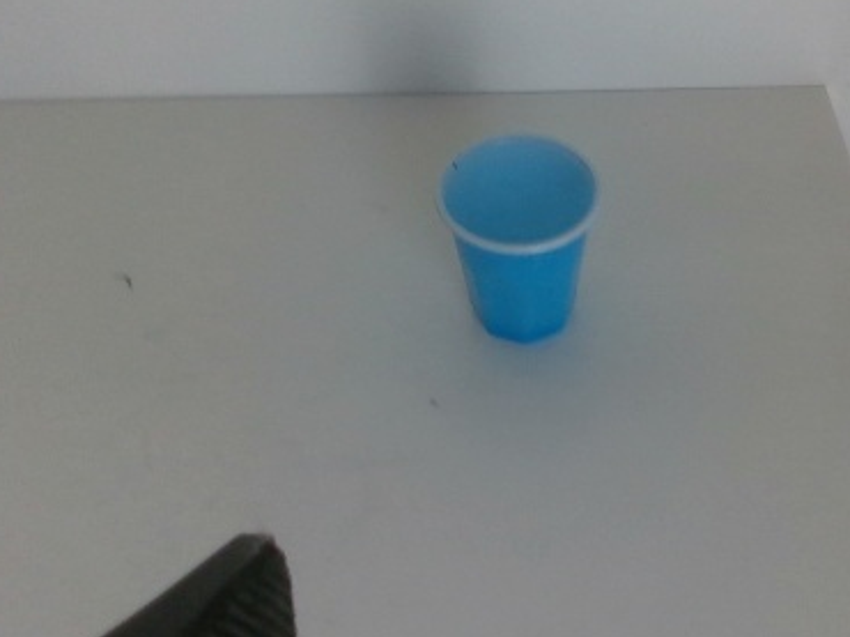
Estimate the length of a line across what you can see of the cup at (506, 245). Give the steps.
True span ≈ 9.6 cm
Opposite edges: (487, 330), (533, 135)
Span in the image = sqrt((533 - 487)^2 + (330 - 135)^2) = 200 px
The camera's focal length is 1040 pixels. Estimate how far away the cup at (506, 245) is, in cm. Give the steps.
Distance from the camera = focal length * true span / span in the image = 1040 * 9.6 / 200 = 49.9 cm
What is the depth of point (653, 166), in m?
0.58
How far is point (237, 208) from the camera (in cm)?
55.7
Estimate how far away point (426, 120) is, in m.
0.60
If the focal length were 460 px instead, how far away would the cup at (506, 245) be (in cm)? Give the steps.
Distance from the camera = focal length * true span / span in the image = 460 * 9.6 / 200 = 22.1 cm
